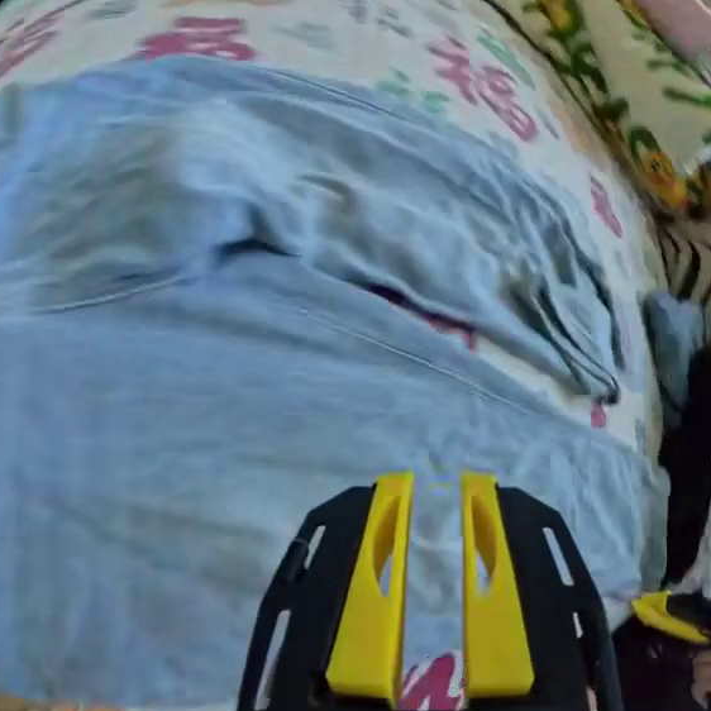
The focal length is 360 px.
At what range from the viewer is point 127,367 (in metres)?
0.22

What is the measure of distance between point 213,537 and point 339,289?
20.5 cm

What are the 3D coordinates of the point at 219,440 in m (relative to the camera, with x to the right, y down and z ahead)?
(-0.091, 0.051, 0.224)

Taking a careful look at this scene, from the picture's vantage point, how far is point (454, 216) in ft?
1.23

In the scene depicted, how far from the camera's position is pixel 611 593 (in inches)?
13.99

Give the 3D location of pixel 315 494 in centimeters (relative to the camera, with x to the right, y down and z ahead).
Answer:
(-3.1, 9.5, 23.9)

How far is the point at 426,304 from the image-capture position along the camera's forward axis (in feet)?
1.07

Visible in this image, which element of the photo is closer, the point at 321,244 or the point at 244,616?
the point at 244,616

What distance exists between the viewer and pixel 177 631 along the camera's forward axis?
0.582 ft

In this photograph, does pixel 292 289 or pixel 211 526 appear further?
pixel 292 289

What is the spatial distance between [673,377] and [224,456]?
2.792ft

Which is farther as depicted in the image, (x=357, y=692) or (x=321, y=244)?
(x=321, y=244)

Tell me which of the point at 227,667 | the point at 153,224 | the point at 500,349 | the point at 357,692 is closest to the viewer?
the point at 357,692

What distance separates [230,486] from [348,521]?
0.515 feet

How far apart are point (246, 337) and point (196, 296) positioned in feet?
0.15

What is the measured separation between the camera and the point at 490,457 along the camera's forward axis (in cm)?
31.3

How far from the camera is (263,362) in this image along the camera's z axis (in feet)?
0.82

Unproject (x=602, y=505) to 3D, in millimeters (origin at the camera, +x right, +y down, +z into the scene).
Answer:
(351, 196, 388)

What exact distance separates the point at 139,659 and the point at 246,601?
9.3cm

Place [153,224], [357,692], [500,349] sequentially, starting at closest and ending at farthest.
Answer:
1. [357,692]
2. [153,224]
3. [500,349]

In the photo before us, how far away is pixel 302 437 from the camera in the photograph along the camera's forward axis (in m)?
0.25

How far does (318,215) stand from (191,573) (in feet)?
0.94

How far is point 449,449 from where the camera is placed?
0.30 m
